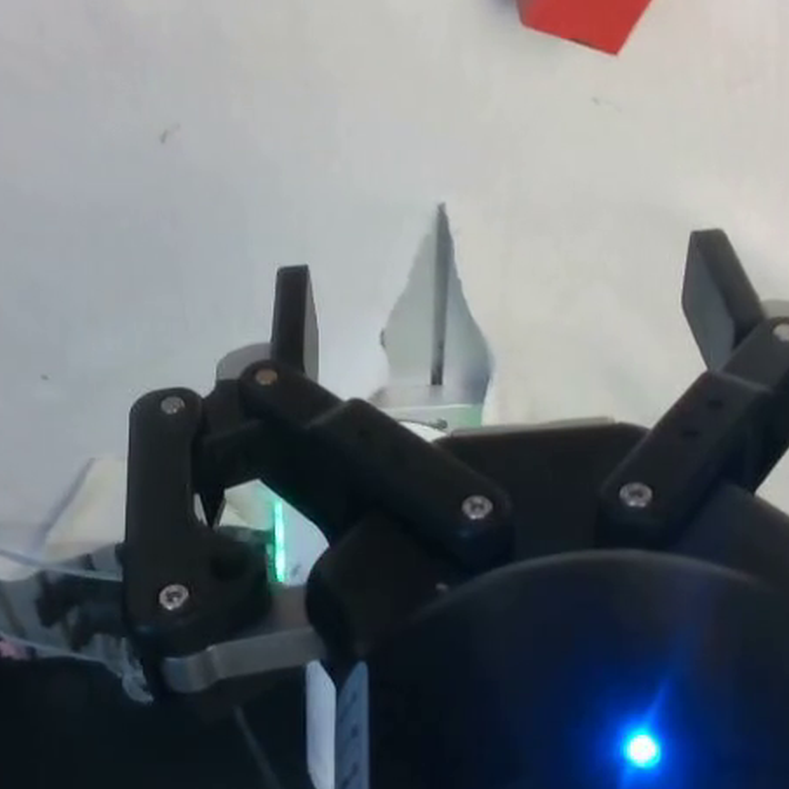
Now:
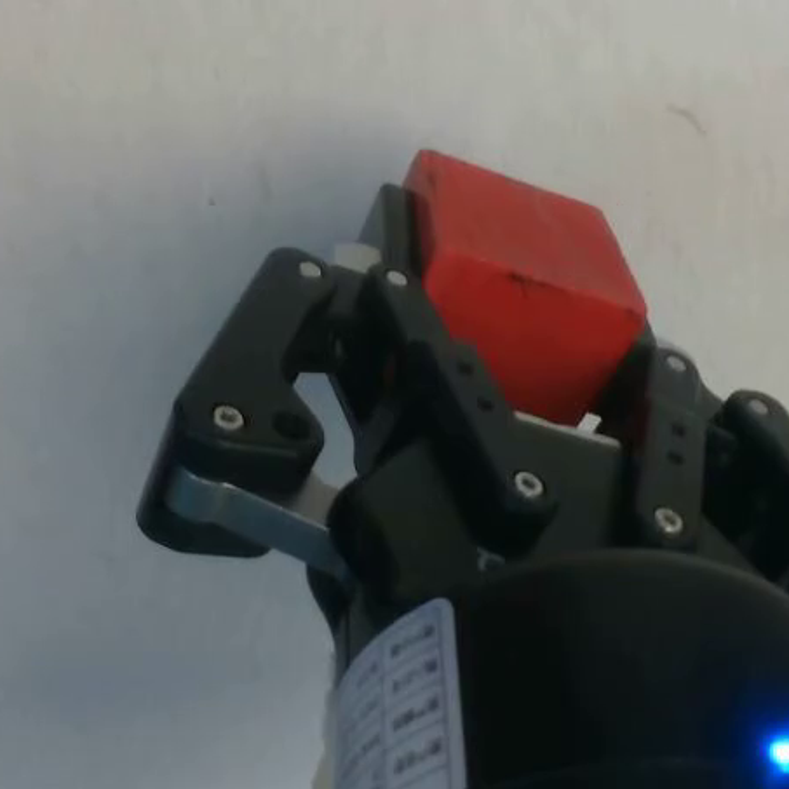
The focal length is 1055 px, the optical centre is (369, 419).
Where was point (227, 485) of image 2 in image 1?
moved
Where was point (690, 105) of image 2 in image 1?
out of view
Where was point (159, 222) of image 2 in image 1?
out of view
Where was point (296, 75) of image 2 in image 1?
out of view
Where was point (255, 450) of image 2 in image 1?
moved
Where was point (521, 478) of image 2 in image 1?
moved
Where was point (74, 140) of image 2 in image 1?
out of view
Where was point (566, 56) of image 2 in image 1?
out of view
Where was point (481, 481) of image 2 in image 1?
moved
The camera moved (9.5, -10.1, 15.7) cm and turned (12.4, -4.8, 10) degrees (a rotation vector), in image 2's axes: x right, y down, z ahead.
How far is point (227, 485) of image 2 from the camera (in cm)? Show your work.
Same point in image 1: it moved, so can't triangulate
Estimated depth ≈ 14.9 cm
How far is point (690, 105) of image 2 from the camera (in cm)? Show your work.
Same point in image 1: out of view, so can't triangulate
Estimated depth ≈ 31.9 cm
